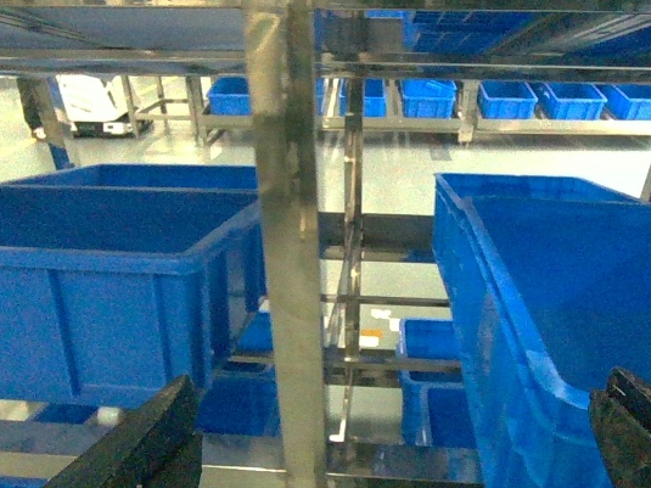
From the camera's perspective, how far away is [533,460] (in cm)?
29.4

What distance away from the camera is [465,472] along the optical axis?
42.1cm

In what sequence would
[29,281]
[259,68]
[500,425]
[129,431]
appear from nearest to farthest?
[129,431]
[259,68]
[500,425]
[29,281]

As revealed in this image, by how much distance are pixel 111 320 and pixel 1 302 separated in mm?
105

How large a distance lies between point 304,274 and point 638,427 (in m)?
0.255

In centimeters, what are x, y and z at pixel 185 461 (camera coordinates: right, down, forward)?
(-2.7, 4.2, 9.3)

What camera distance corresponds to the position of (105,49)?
1.747ft

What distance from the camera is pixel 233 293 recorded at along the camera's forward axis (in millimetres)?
584

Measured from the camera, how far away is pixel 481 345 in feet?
1.510

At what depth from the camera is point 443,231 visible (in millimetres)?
875

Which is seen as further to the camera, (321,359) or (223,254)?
(223,254)

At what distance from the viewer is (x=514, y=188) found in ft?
3.470

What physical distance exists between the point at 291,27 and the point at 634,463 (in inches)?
9.53

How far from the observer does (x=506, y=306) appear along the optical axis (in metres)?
0.358

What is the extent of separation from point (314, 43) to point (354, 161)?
0.764 metres

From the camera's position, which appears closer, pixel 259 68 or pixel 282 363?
pixel 259 68

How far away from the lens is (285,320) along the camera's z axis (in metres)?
0.347

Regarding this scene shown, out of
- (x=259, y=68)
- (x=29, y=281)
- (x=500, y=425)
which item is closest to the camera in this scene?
(x=259, y=68)

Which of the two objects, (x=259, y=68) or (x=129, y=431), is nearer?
(x=129, y=431)

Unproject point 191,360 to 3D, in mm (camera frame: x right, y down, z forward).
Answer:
(-131, 116, 486)

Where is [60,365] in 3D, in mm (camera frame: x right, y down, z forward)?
(-261, 121, 496)

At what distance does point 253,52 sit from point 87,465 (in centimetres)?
23.4

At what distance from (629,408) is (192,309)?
43.3 cm
